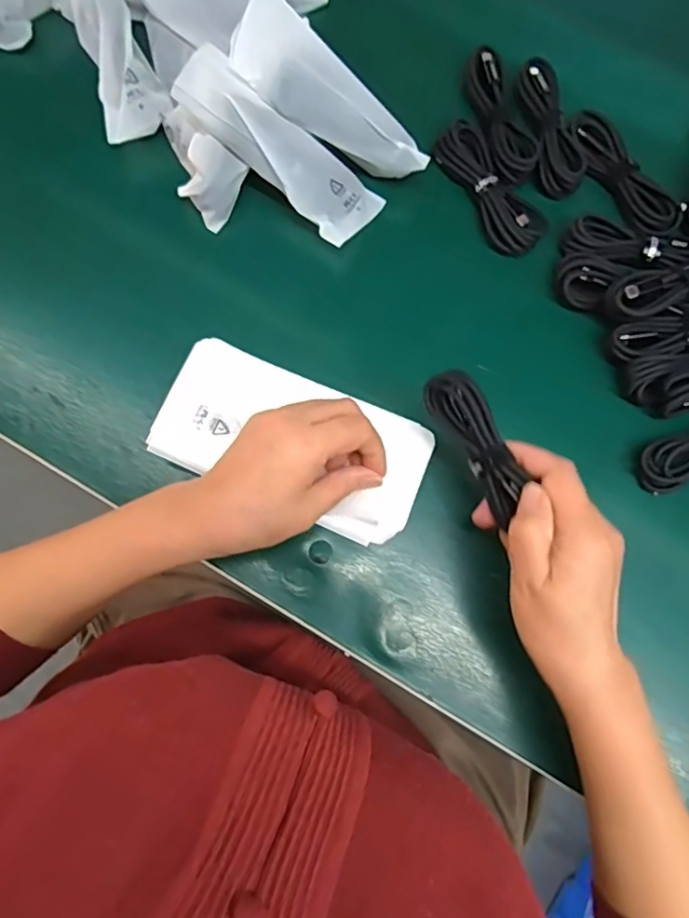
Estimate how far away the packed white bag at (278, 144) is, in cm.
39.3
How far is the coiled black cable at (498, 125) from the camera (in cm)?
42.9
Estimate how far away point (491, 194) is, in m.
0.415
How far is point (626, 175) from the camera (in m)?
0.415
